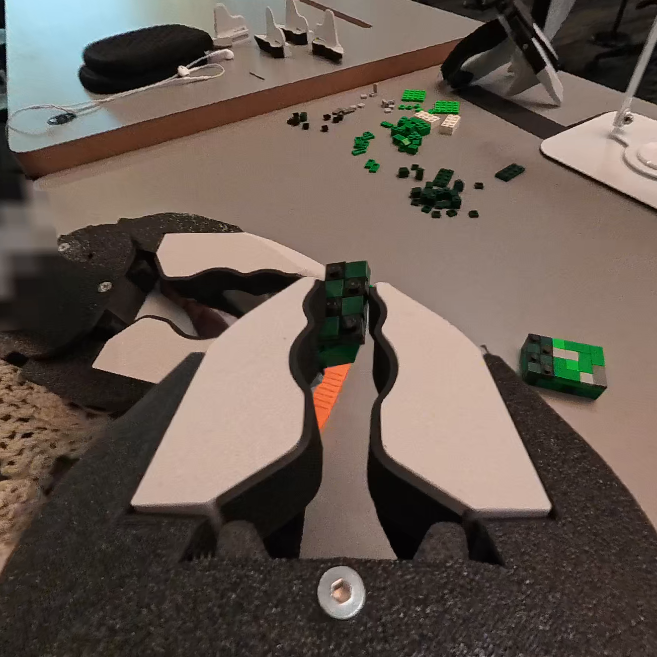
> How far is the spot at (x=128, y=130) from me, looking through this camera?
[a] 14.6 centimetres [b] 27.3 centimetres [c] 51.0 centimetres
c
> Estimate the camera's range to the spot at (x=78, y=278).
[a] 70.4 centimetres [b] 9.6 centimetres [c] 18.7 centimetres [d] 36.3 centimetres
c
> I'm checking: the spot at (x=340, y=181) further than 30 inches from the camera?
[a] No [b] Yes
a
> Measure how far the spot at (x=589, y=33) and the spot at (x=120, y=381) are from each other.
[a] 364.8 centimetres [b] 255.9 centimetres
a
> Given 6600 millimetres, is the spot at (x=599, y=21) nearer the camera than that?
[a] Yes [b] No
a
